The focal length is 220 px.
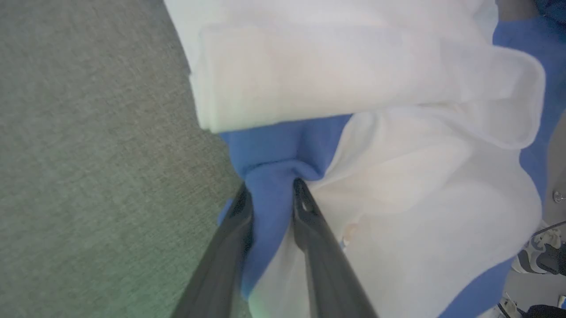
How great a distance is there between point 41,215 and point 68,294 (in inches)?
1.27

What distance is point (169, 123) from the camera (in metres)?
0.097

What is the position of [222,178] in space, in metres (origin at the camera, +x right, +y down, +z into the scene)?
(-0.027, 0.011, 0.099)

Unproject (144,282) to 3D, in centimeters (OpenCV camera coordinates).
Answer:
(-5.6, 5.2, 8.7)

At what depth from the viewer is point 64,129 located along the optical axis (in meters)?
0.087

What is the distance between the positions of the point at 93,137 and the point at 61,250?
4.6 cm

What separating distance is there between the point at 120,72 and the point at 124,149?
3.5 cm

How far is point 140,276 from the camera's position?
0.284ft

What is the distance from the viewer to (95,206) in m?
0.085

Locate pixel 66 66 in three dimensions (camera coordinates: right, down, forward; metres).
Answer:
(-0.094, -0.038, 0.091)

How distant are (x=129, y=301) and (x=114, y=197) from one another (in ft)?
0.138

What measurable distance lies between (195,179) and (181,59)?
5.7 centimetres

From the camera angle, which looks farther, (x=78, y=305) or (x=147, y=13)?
(x=147, y=13)

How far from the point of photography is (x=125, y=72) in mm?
96

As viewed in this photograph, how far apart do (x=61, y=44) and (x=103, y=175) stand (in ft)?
0.206

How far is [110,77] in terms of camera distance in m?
0.094

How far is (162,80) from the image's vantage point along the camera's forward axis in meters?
0.099

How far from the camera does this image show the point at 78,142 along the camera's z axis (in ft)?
0.286

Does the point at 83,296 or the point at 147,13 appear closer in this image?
the point at 83,296

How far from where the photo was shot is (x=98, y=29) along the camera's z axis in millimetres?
96
